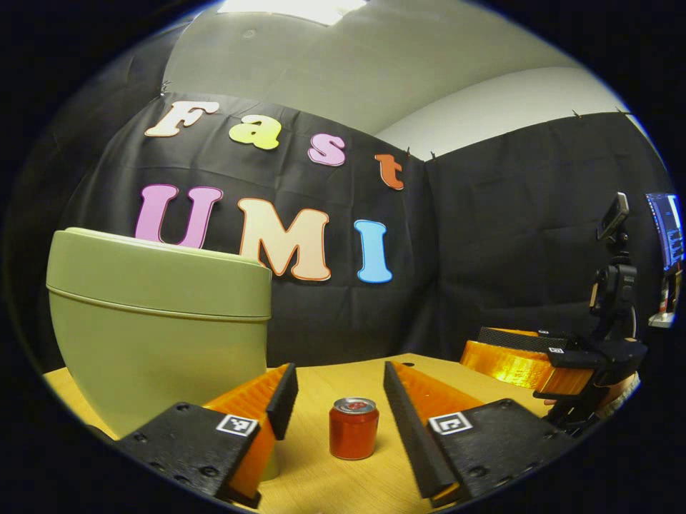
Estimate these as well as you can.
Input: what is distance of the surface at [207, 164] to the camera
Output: 24.9 in.
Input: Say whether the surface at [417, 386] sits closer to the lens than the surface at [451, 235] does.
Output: Yes.
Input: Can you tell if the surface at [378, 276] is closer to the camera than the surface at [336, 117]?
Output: Yes.
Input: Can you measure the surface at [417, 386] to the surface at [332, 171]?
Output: 37.6 in.
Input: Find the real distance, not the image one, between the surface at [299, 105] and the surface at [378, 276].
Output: 78.0 in.
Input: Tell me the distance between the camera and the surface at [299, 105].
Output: 66.8 in.
